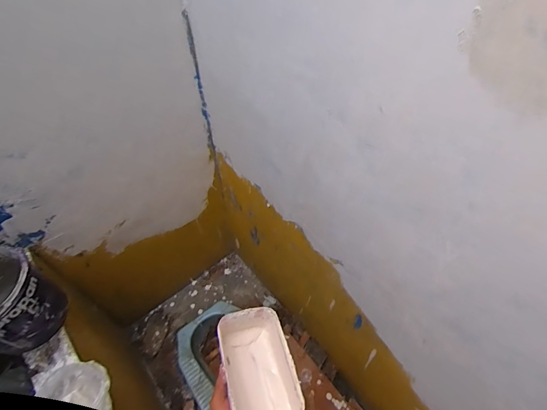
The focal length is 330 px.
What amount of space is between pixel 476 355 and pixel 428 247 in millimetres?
247

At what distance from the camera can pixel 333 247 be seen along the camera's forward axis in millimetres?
852

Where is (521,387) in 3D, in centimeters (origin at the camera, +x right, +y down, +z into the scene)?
(43.1, 31.6, 56.2)

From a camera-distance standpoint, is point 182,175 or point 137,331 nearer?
point 182,175

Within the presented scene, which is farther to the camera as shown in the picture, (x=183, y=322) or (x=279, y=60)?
(x=183, y=322)

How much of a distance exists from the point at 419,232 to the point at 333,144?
0.229 m

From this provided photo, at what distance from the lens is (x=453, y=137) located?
0.432 meters

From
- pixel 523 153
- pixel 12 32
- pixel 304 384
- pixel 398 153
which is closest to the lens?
pixel 523 153

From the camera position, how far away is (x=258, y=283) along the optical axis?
5.307 feet

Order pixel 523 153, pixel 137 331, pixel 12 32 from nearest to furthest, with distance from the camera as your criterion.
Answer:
pixel 523 153
pixel 12 32
pixel 137 331

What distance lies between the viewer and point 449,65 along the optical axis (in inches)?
15.20

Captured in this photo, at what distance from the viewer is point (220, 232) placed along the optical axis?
1.555 m

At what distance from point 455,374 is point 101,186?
41.21 inches

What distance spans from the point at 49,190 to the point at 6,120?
20.0 cm

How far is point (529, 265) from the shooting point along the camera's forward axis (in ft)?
1.430

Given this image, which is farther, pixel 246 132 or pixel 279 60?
pixel 246 132

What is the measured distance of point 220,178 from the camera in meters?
1.272

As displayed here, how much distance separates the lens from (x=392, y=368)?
1.145 meters

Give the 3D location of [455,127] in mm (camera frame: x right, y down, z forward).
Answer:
(237, -101, 422)

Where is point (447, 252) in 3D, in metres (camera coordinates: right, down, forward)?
(0.293, 0.080, 0.547)

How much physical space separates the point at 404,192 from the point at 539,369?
34.1 centimetres

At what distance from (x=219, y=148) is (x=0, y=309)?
728 mm

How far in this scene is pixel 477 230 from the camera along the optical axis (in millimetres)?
479
